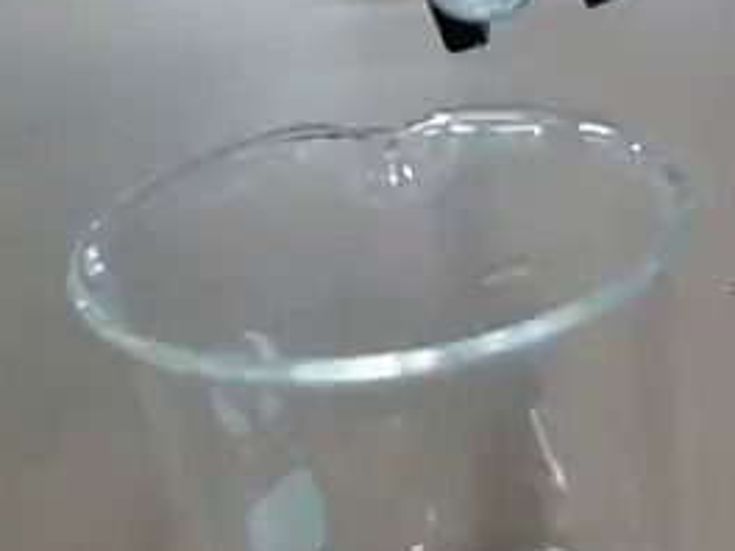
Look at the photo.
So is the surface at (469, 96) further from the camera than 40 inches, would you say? Nope
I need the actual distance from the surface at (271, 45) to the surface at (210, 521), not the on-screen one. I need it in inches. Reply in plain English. The real-world distance between the surface at (271, 45) and the surface at (210, 521) is approximately 18.4 inches.
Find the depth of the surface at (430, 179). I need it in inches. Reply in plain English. Seen from the camera, the surface at (430, 179) lies at a depth of 6.6 inches.
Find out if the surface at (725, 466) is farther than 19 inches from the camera Nope
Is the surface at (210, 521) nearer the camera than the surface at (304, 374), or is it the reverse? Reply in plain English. Between the surface at (210, 521) and the surface at (304, 374), the one more in the foreground is the surface at (304, 374).
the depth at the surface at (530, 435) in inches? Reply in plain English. The surface at (530, 435) appears at a camera distance of 7.5 inches.
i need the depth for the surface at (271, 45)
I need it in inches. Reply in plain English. From the viewpoint of this photo, the surface at (271, 45) is 24.5 inches away.
